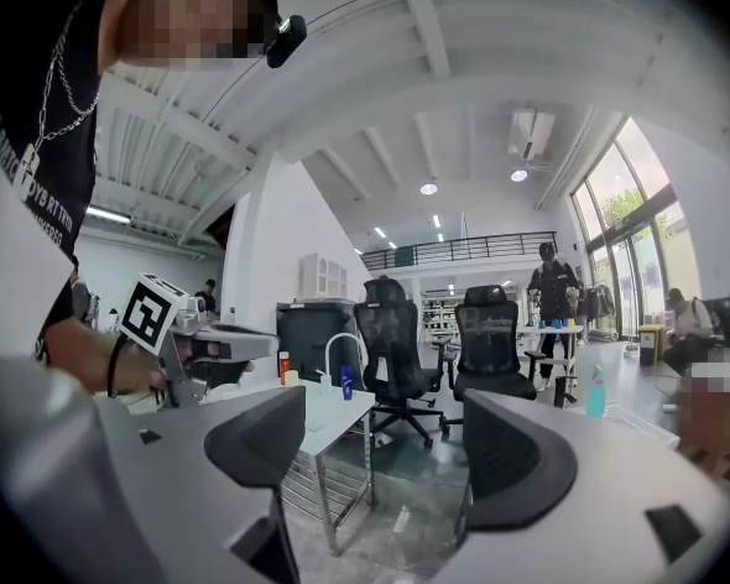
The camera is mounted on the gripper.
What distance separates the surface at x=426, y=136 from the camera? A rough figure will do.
4.4 m
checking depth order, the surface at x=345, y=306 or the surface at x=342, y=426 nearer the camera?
the surface at x=342, y=426
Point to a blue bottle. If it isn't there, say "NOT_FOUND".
x=347, y=382
